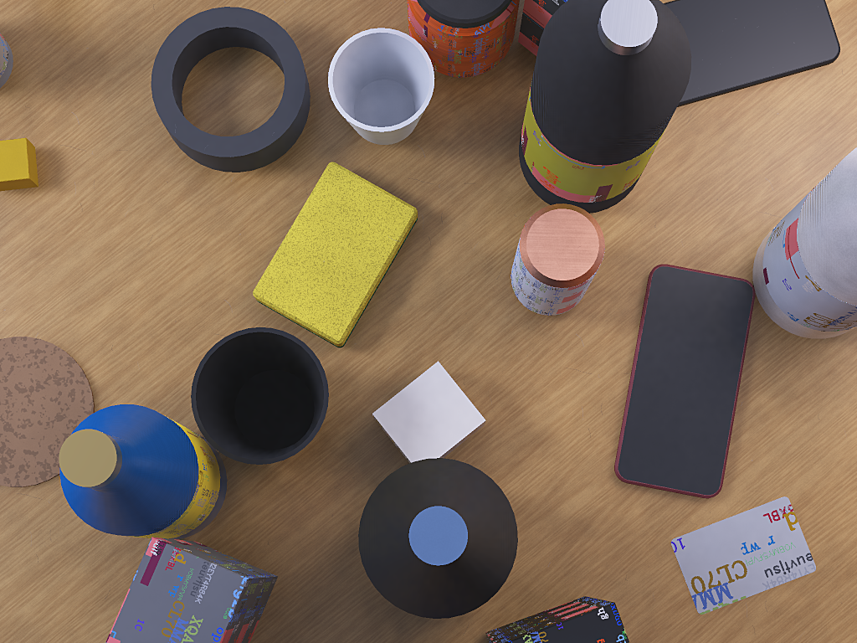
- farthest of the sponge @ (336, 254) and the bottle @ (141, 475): the sponge
